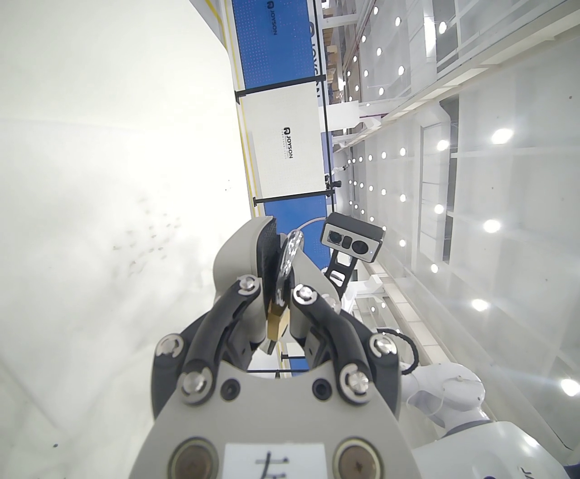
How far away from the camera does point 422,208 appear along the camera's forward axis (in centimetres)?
547.3

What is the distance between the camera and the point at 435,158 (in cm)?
487.6

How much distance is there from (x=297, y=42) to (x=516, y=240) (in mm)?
4477

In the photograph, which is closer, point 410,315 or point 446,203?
point 446,203

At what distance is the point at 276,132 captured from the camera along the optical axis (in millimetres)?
2806

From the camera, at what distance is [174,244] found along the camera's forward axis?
0.912ft

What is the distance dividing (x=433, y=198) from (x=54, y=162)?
6.31 meters

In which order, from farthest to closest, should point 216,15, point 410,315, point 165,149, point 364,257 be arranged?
point 410,315
point 216,15
point 165,149
point 364,257

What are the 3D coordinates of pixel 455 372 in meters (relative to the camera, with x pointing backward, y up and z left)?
(-0.464, -0.303, -0.395)

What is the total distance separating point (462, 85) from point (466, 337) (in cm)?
505.0

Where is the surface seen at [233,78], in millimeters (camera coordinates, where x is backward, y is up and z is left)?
(-2667, 2033, 611)

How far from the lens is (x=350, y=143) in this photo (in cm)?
682.3

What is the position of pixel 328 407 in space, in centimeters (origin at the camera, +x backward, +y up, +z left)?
(-5.6, -4.5, -1.3)

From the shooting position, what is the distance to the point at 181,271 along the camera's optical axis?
29.0 centimetres

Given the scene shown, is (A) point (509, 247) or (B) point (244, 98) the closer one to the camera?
(B) point (244, 98)

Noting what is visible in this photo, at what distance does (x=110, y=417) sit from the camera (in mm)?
170

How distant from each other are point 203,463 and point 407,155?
700.3 centimetres

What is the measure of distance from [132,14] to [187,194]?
207 millimetres

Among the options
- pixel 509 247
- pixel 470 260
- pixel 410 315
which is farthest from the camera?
pixel 410 315

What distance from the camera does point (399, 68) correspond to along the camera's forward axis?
15.985 feet

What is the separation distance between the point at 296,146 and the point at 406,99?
4106 mm

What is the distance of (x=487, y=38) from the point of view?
9.507 ft

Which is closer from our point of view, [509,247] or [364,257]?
[364,257]
